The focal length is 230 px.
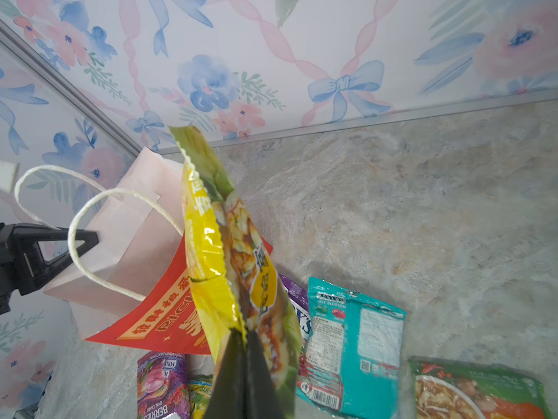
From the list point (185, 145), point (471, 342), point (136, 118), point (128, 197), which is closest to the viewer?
point (185, 145)

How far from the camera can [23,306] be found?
0.487m

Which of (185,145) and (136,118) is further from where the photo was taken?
(136,118)

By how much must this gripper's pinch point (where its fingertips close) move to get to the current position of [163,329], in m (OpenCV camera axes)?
(-0.116, 0.077, 0.156)

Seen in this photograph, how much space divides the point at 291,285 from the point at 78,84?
2.422 feet

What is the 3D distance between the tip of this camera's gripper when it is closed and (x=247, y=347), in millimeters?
16

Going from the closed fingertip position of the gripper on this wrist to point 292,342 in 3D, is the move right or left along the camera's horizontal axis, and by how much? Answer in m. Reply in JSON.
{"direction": "right", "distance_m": 0.021}

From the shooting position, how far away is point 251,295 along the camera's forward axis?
0.320 feet

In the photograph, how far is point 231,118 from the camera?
2.027ft

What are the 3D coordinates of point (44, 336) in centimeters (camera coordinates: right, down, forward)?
(-61.4, 31.3, 52.8)

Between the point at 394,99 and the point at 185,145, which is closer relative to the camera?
the point at 185,145

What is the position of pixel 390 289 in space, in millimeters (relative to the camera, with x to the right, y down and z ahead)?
(167, 117, 393)

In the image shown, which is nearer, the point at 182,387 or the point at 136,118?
the point at 182,387

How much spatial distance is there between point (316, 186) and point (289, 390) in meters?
0.428

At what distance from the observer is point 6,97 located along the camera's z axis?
1.517 ft

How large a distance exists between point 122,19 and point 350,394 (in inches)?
28.16

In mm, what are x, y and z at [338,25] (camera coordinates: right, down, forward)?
(97, -294, 421)

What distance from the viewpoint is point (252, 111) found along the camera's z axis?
0.590m

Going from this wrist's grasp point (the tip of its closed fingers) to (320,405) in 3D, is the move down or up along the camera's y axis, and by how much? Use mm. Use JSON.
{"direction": "down", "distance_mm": 191}

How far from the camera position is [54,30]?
0.452 metres

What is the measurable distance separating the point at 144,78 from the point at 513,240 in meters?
0.757

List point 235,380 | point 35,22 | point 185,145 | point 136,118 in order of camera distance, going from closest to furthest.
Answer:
point 235,380, point 185,145, point 35,22, point 136,118

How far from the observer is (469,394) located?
0.314m

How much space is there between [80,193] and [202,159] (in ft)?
2.499

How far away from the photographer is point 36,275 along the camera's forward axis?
22.5cm

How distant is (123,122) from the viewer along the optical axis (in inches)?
26.56

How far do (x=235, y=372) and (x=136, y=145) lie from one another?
88.9 centimetres
